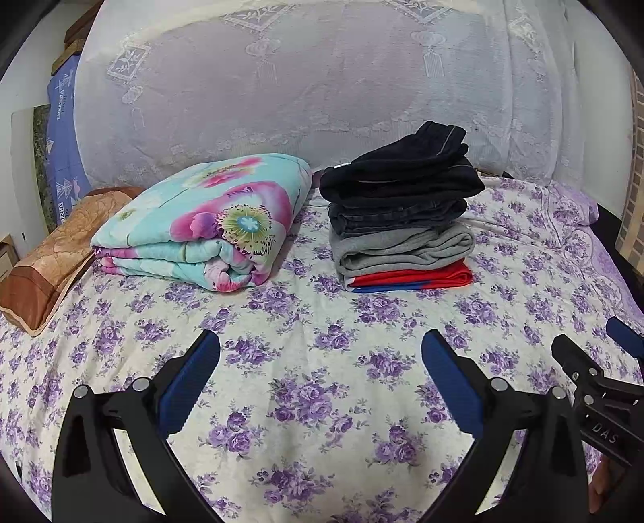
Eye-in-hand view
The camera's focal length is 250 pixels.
As seen in the photo, which lies farther from the camera: the spot at (357, 443) or the spot at (502, 119)?
the spot at (502, 119)

Find the purple-flowered sheet. Give the pixel, then the depth in centimetres. If something is missing from the image, reply 'missing'.
(322, 402), 22.9 centimetres

The folded floral quilt at (205, 229) — depth? If something is missing from the image, reply 'missing'.
around 34.0 centimetres

